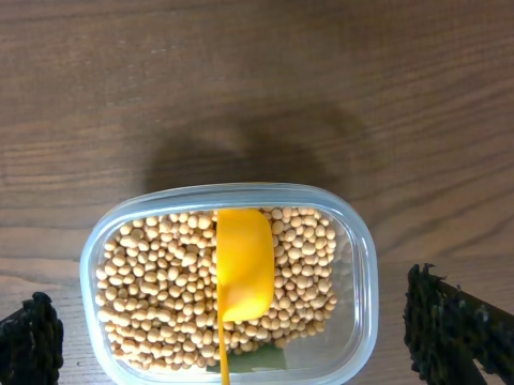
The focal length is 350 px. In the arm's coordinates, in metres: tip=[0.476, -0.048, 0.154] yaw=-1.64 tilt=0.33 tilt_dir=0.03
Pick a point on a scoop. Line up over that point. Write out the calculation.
Scoop: at (244, 262)
Going straight down, the gripper lands at: (226, 234)
Gap right in the image ≈ 0.010 m
Gap up in the image ≈ -0.015 m
Image right, in the arm's axes = (cos(yaw), sin(yaw)) = (cos(-1.64), sin(-1.64)) = (-0.069, -0.998)
Image up, in the arm's axes = (-sin(yaw), cos(yaw)) = (0.998, -0.069)
Move = gap right × image right + gap up × image up = 0.010 × (-0.069, -0.998) + (-0.015) × (0.998, -0.069) = (-0.016, -0.009) m
New position = tip + move = (0.476, -0.048) + (-0.016, -0.009) = (0.460, -0.057) m
Distance to move = √((-0.016)² + (-0.009)²) = 0.018 m
Lined up before moving (within 0.02 m)? 0.018 < 0.02, so yes
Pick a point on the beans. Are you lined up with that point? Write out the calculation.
Beans: at (159, 279)
Going straight down, the gripper lands at: (226, 234)
Gap right in the image ≈ -0.039 m
Gap up in the image ≈ -0.028 m
Image right, in the arm's axes = (cos(yaw), sin(yaw)) = (cos(-1.64), sin(-1.64)) = (-0.069, -0.998)
Image up, in the arm's axes = (-sin(yaw), cos(yaw)) = (0.998, -0.069)
Move = gap right × image right + gap up × image up = -0.039 × (-0.069, -0.998) + (-0.028) × (0.998, -0.069) = (-0.025, 0.041) m
New position = tip + move = (0.476, -0.048) + (-0.025, 0.041) = (0.451, -0.007) m
Distance to move = √((-0.025)² + 0.041²) = 0.048 m
Lined up (within 0.02 m)? 0.048 ≥ 0.02, so no
